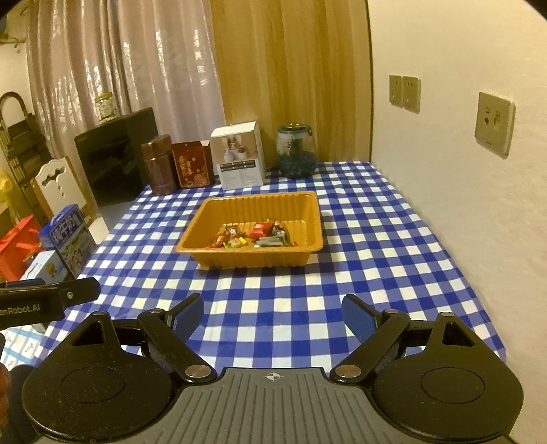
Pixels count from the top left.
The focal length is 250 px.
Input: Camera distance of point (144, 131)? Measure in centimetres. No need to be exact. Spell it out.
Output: Ninety-eight centimetres.
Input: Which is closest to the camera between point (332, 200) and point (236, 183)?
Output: Point (332, 200).
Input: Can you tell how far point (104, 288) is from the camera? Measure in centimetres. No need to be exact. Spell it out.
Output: Forty-seven centimetres.
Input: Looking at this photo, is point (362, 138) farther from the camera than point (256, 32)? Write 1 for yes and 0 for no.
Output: 1
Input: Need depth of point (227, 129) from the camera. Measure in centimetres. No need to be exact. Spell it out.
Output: Seventy-three centimetres.
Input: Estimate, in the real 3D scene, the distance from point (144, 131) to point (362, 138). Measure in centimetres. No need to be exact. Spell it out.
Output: Ninety-two centimetres.
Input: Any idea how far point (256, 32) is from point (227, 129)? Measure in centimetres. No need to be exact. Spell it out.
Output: Thirty-four centimetres.
